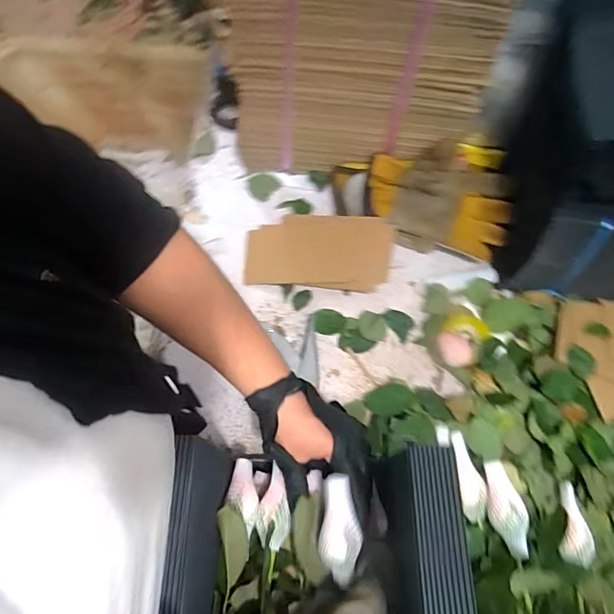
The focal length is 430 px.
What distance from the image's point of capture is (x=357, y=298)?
56.3cm

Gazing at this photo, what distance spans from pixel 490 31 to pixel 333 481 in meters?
0.453

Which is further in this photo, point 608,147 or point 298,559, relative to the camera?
point 608,147

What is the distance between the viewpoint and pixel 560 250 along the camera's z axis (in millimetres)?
474

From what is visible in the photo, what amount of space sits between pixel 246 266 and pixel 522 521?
0.426 metres

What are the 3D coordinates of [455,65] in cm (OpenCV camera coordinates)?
(15.9, -25.9, 45.9)

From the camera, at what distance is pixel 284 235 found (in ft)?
1.903

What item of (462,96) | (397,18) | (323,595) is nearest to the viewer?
(323,595)

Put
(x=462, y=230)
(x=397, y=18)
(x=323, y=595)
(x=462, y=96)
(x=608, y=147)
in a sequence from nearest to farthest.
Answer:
(x=323, y=595), (x=608, y=147), (x=397, y=18), (x=462, y=96), (x=462, y=230)

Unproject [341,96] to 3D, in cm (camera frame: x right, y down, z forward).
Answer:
(4.1, -24.8, 51.0)

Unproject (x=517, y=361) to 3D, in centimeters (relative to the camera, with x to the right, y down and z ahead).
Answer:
(26.6, 6.8, 52.7)

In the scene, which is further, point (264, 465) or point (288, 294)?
point (288, 294)

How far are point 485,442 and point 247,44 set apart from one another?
0.501 metres

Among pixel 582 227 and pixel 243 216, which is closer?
pixel 582 227

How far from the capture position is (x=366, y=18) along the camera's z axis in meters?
0.428

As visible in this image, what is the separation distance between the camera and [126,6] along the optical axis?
2.326 m

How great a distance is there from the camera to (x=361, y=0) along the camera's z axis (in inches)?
16.27

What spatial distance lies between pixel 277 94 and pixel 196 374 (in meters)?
0.344

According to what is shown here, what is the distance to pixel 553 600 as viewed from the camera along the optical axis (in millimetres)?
387

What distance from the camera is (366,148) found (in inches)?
22.64

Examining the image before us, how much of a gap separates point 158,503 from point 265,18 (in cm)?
44.2

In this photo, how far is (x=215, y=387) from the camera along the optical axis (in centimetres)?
51.1

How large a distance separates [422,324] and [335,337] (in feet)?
0.377
